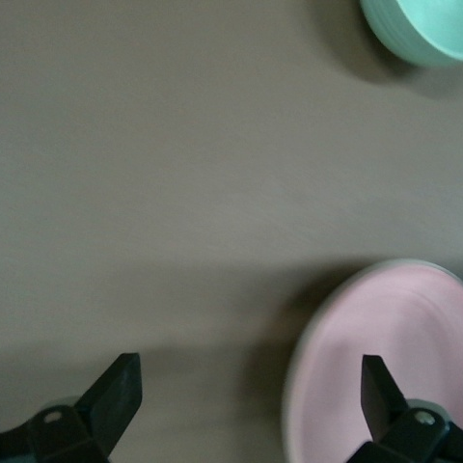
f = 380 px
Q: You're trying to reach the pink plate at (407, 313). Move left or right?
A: Pretty sure it's right.
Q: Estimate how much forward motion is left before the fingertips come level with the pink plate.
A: The pink plate: 11.4 cm.
